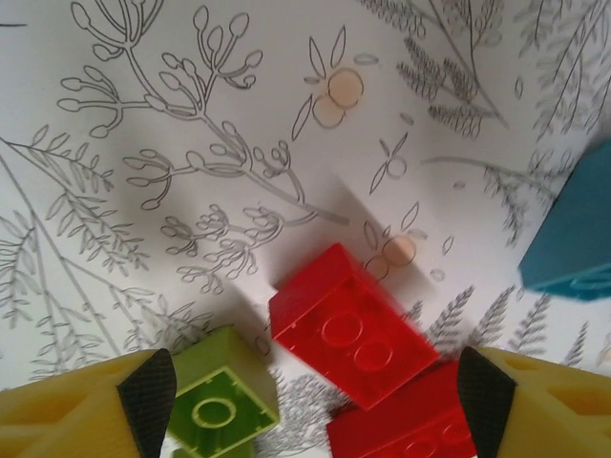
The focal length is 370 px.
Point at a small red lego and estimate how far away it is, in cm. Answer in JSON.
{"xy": [334, 317], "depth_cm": 11.0}
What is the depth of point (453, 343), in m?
0.153
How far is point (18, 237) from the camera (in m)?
0.109
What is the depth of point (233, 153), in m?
0.108
